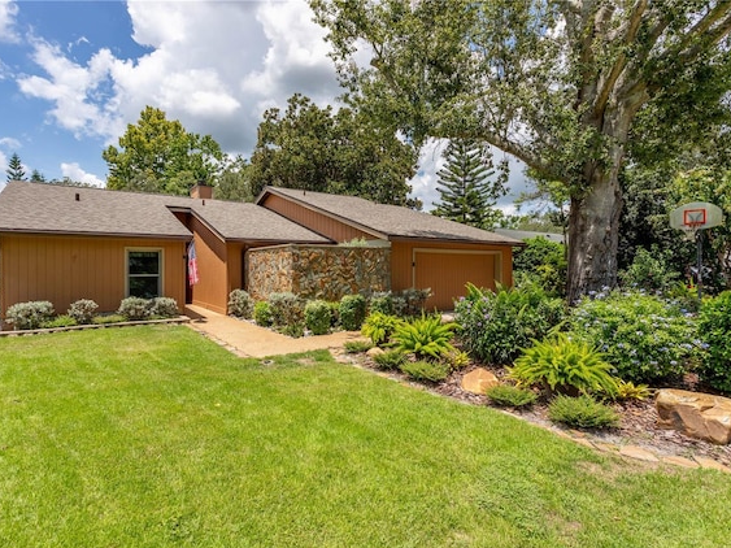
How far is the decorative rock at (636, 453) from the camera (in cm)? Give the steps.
Endpoints: (619, 448), (658, 459)
Physical size ≈ 36.9 cm
Size in pixels = √((658 - 619)² + (459 - 448)²) = 41 px
Focal length ≈ 380 px
Depth = focal length × physical size / size in pixels = 380 × 36.9 / 41 = 342.0 cm
